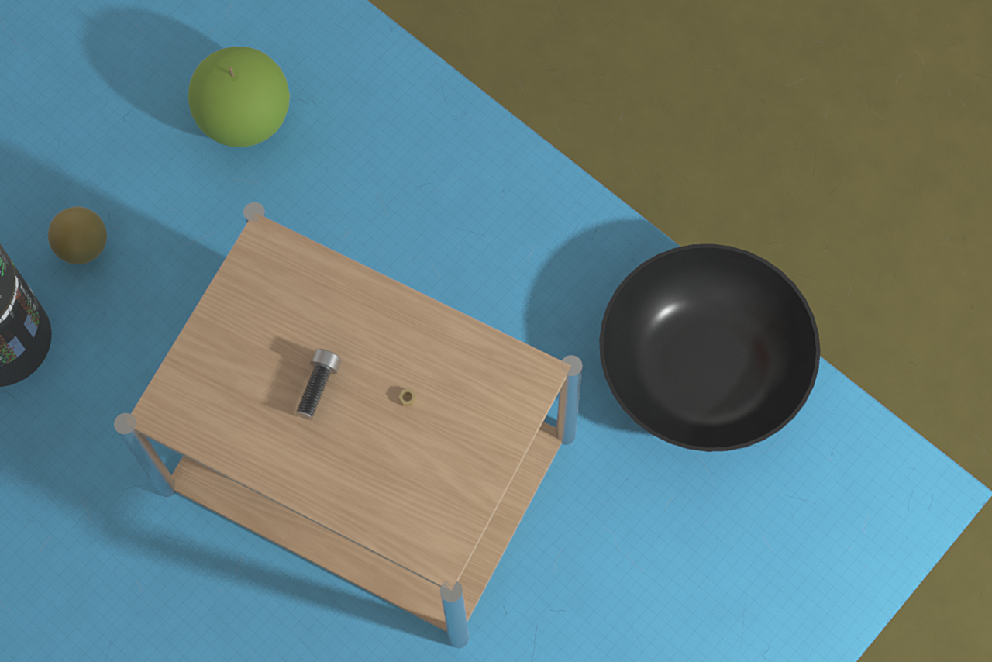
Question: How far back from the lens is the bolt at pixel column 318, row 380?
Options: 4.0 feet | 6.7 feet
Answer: 4.0 feet

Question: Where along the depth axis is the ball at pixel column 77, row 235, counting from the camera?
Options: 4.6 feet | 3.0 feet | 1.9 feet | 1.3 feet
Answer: 4.6 feet

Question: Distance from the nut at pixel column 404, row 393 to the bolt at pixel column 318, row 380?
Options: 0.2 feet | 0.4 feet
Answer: 0.2 feet

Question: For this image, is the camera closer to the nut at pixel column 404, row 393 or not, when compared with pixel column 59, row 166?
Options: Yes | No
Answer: Yes

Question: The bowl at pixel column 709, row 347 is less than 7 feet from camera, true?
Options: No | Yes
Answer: Yes

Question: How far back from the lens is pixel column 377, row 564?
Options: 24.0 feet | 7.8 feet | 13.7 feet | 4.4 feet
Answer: 4.4 feet

